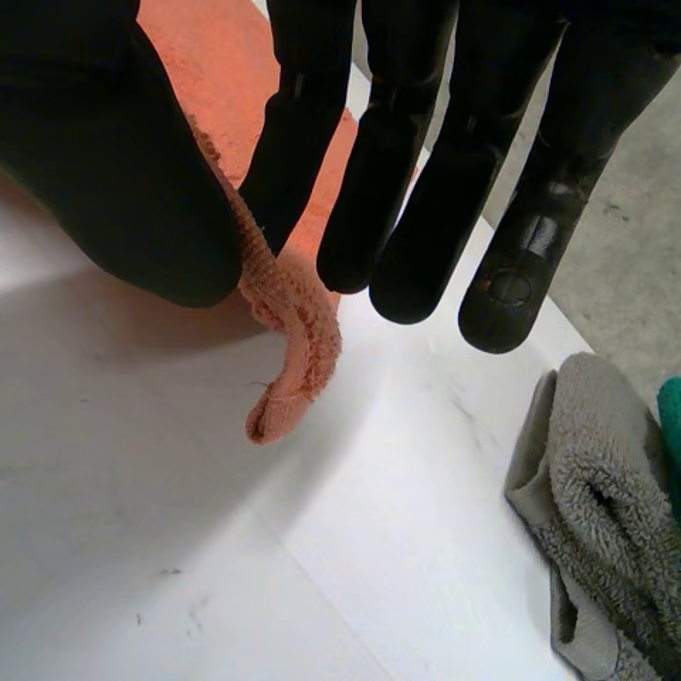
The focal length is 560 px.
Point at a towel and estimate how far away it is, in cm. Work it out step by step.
Pixel: (586, 483)
Edges: (538, 541), (670, 510)
Size in pixels = sqrt((670 - 538)^2 + (541 - 510)^2) = 136 px
Actual size: about 6.0 cm
Depth = focal length * actual size / size in pixels = 560 * 6.0 / 136 = 24.7 cm
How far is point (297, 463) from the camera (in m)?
0.189
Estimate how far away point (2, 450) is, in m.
0.126
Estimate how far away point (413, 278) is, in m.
0.125
